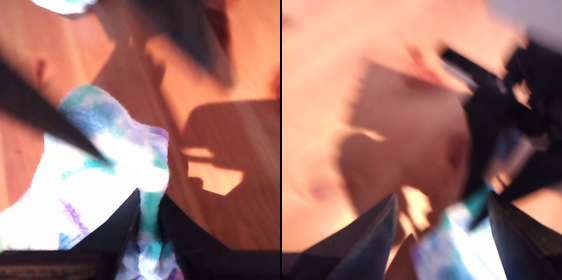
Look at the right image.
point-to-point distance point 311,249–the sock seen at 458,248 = 9 centimeters
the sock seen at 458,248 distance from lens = 15 centimeters
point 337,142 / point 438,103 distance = 10 centimeters
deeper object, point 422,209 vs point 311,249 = point 422,209
